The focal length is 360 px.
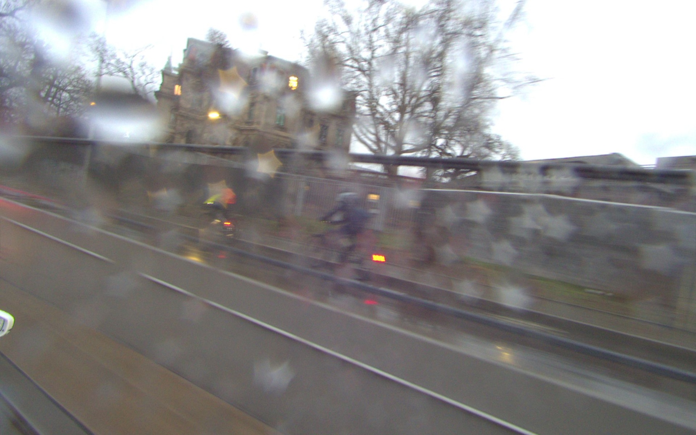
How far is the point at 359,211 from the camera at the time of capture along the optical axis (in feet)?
24.0

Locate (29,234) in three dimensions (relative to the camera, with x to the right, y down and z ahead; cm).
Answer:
(-448, 10, 501)

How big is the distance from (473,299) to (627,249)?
441cm

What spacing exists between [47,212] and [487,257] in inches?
396

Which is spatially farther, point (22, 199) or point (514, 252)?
point (514, 252)

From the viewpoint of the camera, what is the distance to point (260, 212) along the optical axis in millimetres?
14592

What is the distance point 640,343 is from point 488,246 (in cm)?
516

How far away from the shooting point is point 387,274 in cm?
816

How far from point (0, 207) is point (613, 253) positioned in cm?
1214

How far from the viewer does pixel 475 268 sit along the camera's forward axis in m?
9.48

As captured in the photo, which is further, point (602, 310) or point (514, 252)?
point (514, 252)

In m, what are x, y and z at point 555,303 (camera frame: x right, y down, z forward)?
(4.39, 1.57, 7.62)

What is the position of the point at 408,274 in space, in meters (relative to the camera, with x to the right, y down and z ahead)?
(1.40, 1.08, 8.55)

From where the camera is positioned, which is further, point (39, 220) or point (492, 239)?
point (492, 239)

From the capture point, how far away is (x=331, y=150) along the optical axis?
5785 cm

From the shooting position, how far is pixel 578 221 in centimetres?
896

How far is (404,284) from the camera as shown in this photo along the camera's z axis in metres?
7.76

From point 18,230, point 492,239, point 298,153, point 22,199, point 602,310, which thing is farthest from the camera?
point 298,153

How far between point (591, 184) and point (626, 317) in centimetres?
2902

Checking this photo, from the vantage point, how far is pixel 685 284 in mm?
7413

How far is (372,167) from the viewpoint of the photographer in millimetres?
24135

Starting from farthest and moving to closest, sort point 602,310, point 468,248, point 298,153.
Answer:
point 298,153 → point 468,248 → point 602,310

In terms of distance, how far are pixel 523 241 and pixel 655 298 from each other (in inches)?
116
